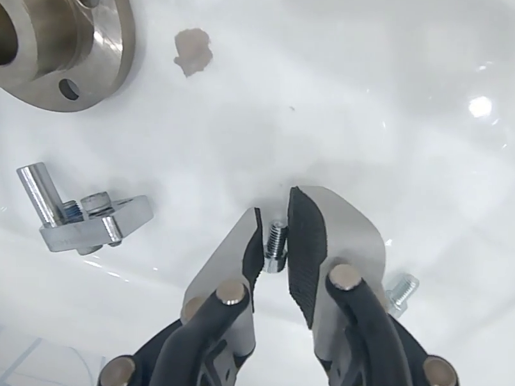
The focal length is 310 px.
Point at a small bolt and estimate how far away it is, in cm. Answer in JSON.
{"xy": [274, 251], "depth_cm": 13.6}
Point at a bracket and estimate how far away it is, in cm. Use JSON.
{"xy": [84, 223], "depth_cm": 12.3}
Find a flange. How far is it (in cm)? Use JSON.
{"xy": [31, 4], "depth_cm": 7.7}
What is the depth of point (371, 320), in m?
0.08
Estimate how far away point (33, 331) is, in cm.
20.7
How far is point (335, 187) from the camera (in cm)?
12.4
